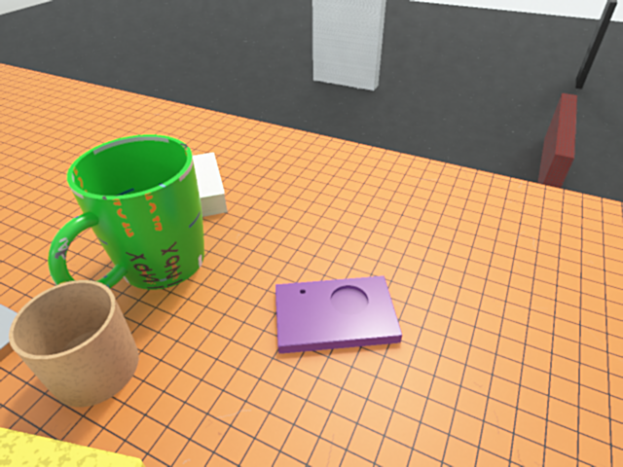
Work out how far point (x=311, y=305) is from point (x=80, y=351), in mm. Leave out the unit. 144
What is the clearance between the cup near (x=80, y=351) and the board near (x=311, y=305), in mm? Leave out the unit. 91
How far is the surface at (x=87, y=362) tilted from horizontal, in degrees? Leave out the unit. 90
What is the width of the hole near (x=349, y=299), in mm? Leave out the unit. 27
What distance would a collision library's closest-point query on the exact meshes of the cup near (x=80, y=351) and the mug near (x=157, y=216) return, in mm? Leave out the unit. 4
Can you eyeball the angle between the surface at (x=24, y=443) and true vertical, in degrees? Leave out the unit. 90
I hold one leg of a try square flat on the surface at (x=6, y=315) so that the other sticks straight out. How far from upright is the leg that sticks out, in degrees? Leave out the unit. 0
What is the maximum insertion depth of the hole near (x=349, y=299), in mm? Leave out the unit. 4
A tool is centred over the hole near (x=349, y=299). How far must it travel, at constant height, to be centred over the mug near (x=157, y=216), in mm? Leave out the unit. 156
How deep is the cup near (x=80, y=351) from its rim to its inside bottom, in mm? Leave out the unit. 45
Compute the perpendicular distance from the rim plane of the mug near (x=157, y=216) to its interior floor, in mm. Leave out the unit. 89
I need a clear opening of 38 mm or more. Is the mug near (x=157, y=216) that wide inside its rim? yes
